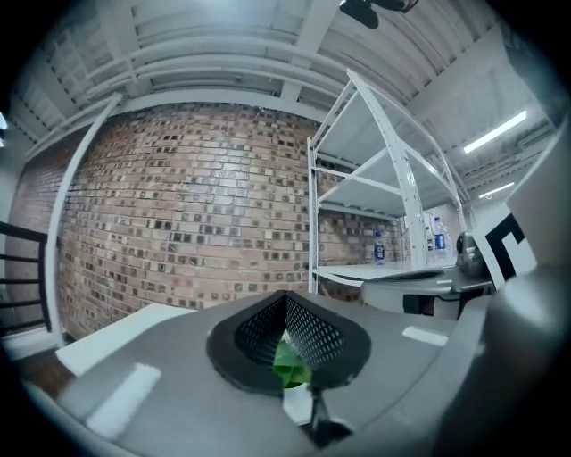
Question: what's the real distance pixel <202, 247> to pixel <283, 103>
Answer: My estimate is 142.1 centimeters.

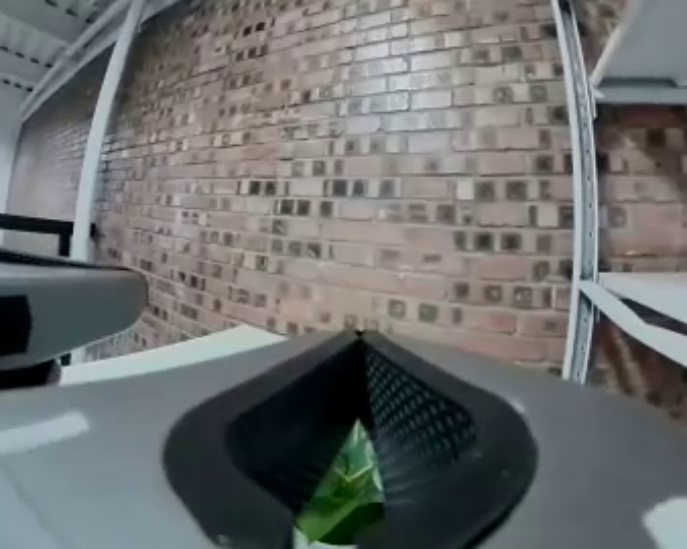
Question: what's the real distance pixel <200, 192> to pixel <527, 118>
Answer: My estimate is 109.9 centimeters.

